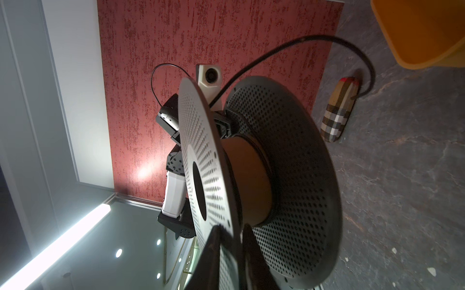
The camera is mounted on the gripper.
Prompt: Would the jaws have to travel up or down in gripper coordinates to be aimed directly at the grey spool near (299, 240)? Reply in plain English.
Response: In the gripper's frame, pointing straight at the grey spool near (299, 240) requires the gripper to move down.

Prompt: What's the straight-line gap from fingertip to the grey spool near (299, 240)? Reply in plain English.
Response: Distance from the claw tips to the grey spool near (299, 240) is estimated at 67 mm.

